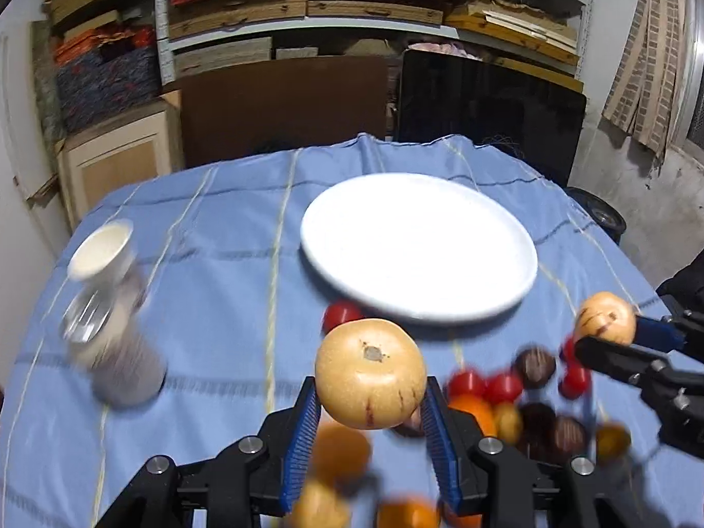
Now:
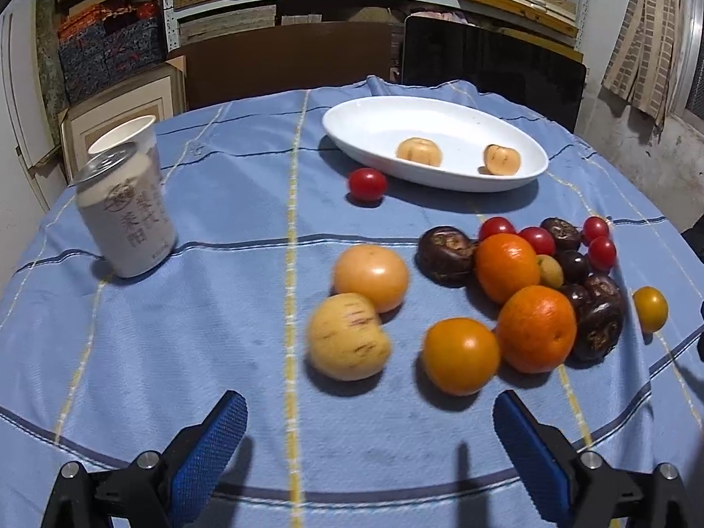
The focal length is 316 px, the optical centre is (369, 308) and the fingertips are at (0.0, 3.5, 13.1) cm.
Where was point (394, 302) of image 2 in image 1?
[357, 477]
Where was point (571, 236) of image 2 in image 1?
[543, 370]
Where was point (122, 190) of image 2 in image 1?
[106, 357]
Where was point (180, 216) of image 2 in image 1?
[166, 340]
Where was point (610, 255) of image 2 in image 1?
[580, 390]
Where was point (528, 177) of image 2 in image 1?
[510, 302]
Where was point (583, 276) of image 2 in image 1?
[545, 420]
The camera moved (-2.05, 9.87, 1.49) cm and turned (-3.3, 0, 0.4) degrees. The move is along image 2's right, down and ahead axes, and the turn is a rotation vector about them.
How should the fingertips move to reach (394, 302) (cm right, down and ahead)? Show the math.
In image 1: (357, 477)
Lens distortion: too large to triangulate
Estimated depth ≈ 17.3 cm
Right of the camera = (x - centre x) × depth / focal length = (394 - 369) × 17.3 / 316 = 1.4 cm
Down from the camera = (y - centre y) × depth / focal length = (302 - 308) × 17.3 / 316 = -0.3 cm
From the fingertips = (right, down, depth) - fingertips = (1.4, -0.3, 17.3) - (0.0, 3.5, 13.1) = (1.4, -3.8, 4.2) cm
Would closing now pinch that exact spot? no
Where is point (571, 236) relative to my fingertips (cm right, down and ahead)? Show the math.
In image 1: (543, 370)
Lens distortion: too large to triangulate
Estimated depth ≈ 21.9 cm
Right of the camera ≈ 16.9 cm
Down from the camera ≈ -6.0 cm
From the fingertips = (right, down, depth) - fingertips = (16.9, -6.0, 21.9) - (0.0, 3.5, 13.1) = (16.9, -9.5, 8.8) cm
Would closing now pinch that exact spot? no
